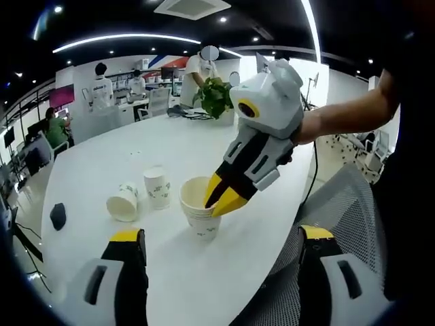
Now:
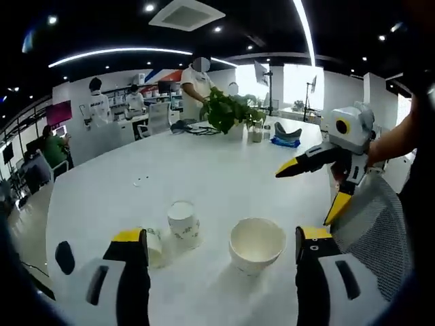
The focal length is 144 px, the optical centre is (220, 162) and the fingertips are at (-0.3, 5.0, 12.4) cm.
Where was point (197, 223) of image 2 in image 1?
[167, 184]
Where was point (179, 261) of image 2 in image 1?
[149, 217]
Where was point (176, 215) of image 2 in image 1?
[150, 175]
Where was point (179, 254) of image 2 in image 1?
[150, 212]
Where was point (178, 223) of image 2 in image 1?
[150, 181]
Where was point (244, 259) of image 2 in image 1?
[188, 207]
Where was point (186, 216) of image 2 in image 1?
[157, 175]
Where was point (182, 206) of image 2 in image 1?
[157, 169]
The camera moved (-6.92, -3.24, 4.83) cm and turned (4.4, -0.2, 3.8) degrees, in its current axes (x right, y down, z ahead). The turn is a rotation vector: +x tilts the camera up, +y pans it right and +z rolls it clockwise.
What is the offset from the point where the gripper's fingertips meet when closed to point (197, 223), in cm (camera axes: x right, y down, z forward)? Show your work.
In image 1: (167, 184)
Lens distortion: too large to triangulate
Depth ≈ 24.8 cm
Right of the camera ≈ -4.3 cm
Down from the camera ≈ 11.2 cm
From the fingertips = (right, down, depth) - fingertips = (-4.3, 11.2, 24.8) - (-0.3, 5.0, 12.4) = (-4.0, 6.2, 12.4) cm
Between the fingers? no
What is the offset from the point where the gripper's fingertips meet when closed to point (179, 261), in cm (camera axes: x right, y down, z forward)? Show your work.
In image 1: (149, 217)
Lens distortion: too large to triangulate
Depth ≈ 21.6 cm
Right of the camera ≈ -7.8 cm
Down from the camera ≈ 18.7 cm
From the fingertips = (right, down, depth) - fingertips = (-7.8, 18.7, 21.6) - (-0.3, 5.0, 12.4) = (-7.5, 13.7, 9.2) cm
Between the fingers? no
